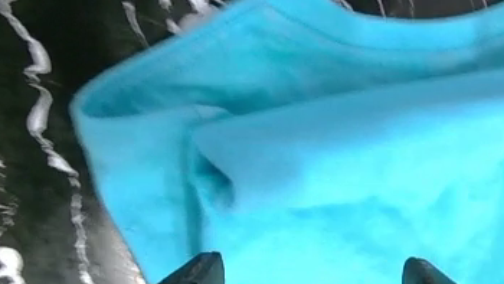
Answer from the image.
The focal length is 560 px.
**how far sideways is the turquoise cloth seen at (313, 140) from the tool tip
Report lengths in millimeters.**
Looks like 1 millimetre left.

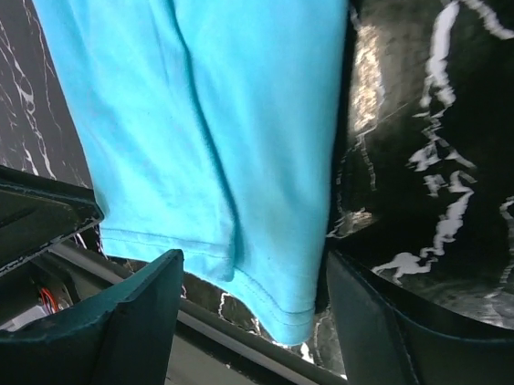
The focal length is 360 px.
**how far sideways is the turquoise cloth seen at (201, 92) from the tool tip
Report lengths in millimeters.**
Looks like 22 millimetres left.

